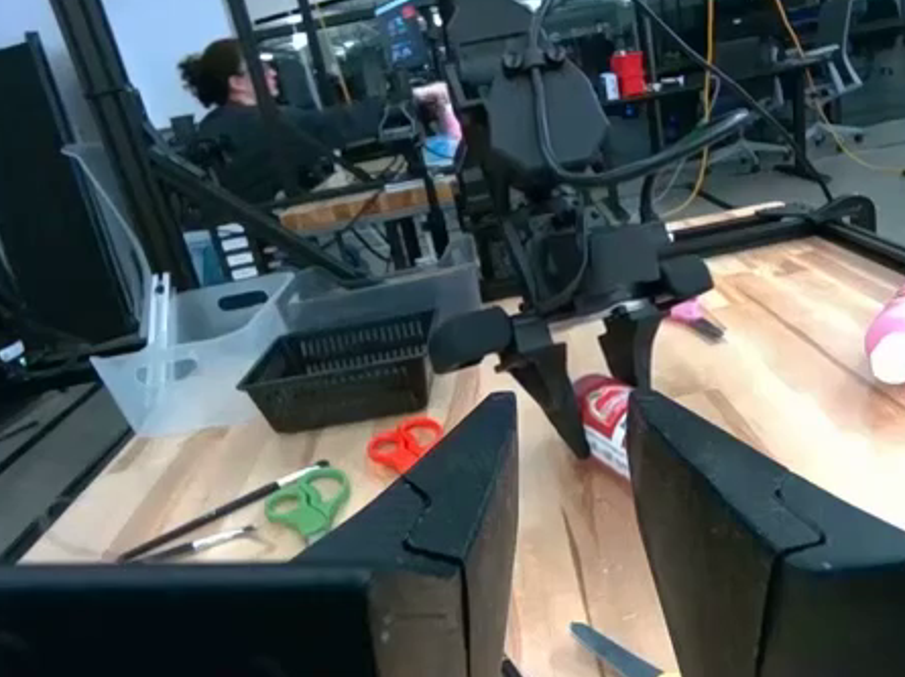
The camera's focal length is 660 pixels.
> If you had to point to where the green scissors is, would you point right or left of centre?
Left
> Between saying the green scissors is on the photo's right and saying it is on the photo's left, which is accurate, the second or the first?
The second
